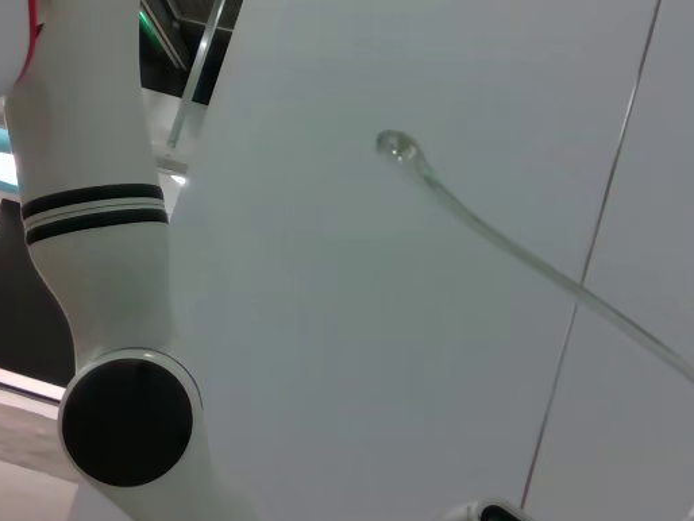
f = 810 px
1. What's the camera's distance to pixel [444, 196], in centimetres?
Approximately 76.2 centimetres
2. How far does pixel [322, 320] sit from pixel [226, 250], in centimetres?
Approximately 11.3 centimetres
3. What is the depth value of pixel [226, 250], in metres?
Approximately 0.768 metres
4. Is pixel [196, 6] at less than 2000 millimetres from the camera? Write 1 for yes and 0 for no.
0
